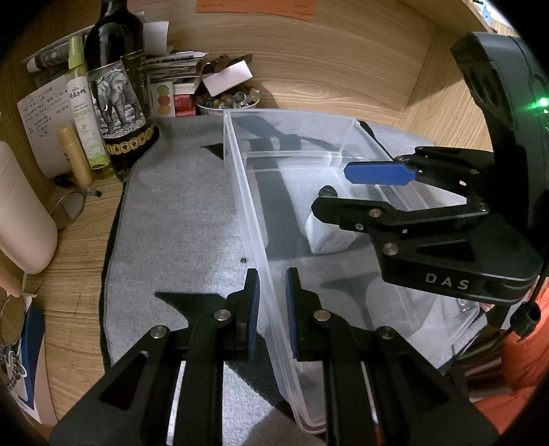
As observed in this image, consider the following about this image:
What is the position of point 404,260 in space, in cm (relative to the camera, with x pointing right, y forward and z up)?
(5.1, 7.1, -1.5)

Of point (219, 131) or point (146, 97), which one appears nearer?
point (146, 97)

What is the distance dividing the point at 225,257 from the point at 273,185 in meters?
0.105

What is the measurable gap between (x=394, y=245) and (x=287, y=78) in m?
0.400

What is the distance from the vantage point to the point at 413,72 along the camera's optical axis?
34.2 centimetres

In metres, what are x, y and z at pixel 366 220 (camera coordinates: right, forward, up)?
(0.048, 0.104, 0.001)

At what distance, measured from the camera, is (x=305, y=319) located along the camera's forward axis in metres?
0.076

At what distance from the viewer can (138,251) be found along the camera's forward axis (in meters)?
0.168

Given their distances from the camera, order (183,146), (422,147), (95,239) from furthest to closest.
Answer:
1. (183,146)
2. (95,239)
3. (422,147)

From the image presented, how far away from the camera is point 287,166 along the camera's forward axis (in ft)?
0.873

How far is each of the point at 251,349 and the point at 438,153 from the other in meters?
0.177

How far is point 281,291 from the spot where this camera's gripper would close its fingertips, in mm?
45

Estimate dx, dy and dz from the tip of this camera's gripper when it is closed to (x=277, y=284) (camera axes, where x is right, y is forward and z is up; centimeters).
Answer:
(0.3, 4.3, -1.8)

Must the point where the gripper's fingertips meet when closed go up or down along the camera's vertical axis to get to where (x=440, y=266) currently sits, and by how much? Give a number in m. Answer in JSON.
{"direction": "up", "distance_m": 0.018}

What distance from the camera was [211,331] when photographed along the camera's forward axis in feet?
0.211

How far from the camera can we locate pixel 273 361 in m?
0.123

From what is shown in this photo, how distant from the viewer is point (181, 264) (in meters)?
0.169

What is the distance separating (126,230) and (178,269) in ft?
0.255

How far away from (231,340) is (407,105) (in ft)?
2.084

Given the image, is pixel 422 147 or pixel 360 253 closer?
pixel 422 147

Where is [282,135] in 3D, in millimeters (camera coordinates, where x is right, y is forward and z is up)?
(9, 233, 103)

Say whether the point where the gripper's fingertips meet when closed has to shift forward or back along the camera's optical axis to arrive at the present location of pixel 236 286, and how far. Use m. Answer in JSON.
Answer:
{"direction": "forward", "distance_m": 0.036}

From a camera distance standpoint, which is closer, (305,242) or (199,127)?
(305,242)

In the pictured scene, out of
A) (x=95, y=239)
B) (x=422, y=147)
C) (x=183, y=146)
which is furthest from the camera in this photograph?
(x=183, y=146)

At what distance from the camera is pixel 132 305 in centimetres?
13.8

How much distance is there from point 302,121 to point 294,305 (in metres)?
0.207

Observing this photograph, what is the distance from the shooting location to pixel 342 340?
0.060 meters
